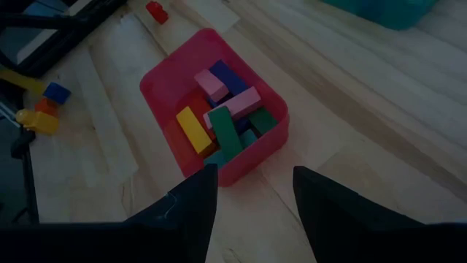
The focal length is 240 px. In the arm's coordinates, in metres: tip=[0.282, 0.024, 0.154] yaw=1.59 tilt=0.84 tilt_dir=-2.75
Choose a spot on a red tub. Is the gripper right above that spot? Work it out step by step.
Red tub: pixel (216, 109)
Going straight down, the gripper lands at: (306, 208)
Error right in the image ≈ -0.085 m
Error up in the image ≈ 0.112 m
Image right, in the arm's axes = (cos(yaw), sin(yaw)) = (cos(1.59), sin(1.59)) = (-0.019, 1.000)
Image up, in the arm's axes = (-sin(yaw), cos(yaw)) = (-1.000, -0.019)
Move = error right × image right + error up × image up = -0.085 × (-0.019, 1.000) + 0.112 × (-1.000, -0.019) = (-0.110, -0.087) m
New position = tip + move = (0.282, 0.024) + (-0.110, -0.087) = (0.172, -0.063) m
Distance to move = √((-0.110)² + (-0.087)²) = 0.140 m
Lined up (within 0.02 m)? 0.140 ≥ 0.02, so no
